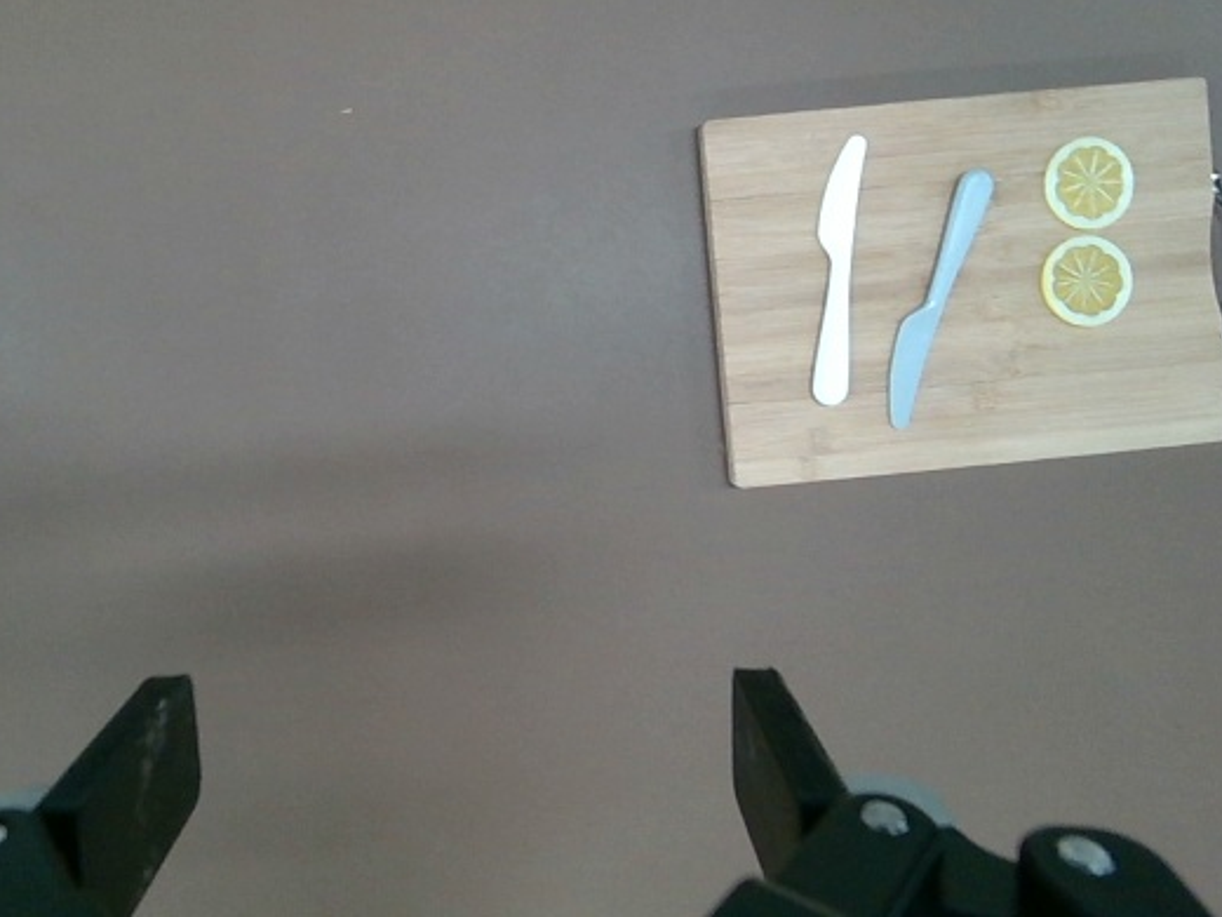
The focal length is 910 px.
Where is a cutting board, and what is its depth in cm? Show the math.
Pixel: (1018, 386)
Edges: (716, 305), (1210, 260)
Span in pixels = √((1210 - 716)² + (305 - 260)²) = 496 px
Physical span ≈ 32.3 cm
Distance from the camera = focal length · physical span / span in pixels = 910 · 32.3 / 496 = 59.3 cm
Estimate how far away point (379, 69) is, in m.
0.59
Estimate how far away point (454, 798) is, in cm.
60.0
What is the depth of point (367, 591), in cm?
59.8
